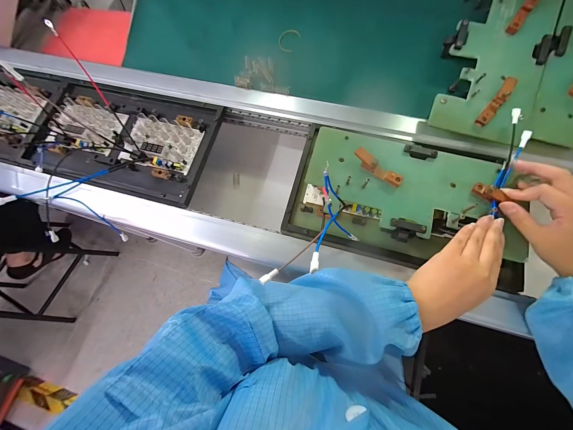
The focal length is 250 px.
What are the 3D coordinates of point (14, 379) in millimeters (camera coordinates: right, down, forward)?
(-1057, 639, 966)

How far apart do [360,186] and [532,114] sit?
275mm

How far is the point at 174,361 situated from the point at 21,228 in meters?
0.969

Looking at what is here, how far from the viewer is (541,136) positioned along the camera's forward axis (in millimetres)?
363

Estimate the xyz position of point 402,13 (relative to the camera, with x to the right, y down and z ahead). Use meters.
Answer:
(0.205, -0.355, 0.438)

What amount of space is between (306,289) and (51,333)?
4.337 feet

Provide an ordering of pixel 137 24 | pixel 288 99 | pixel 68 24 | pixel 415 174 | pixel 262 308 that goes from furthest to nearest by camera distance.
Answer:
pixel 68 24 > pixel 137 24 > pixel 288 99 > pixel 415 174 > pixel 262 308

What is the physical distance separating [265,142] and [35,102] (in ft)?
1.572

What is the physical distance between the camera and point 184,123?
44.5 centimetres

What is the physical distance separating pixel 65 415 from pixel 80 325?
1265mm

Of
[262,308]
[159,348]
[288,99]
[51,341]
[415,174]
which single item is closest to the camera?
[159,348]

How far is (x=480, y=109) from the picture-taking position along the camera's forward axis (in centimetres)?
37.2

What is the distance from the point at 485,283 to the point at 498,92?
0.281 meters

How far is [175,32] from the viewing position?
504 mm

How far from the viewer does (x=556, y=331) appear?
0.295 m

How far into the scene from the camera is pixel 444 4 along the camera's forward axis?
419 mm

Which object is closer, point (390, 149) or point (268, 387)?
point (268, 387)

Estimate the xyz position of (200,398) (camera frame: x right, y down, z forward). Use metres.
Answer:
(-0.068, 0.146, 0.198)

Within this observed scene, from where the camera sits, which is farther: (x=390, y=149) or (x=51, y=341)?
(x=51, y=341)

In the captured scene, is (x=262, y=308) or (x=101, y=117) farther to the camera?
(x=101, y=117)

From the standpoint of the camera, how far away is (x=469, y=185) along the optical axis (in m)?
0.345

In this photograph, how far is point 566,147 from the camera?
35.9cm

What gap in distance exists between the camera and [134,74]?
0.484 meters
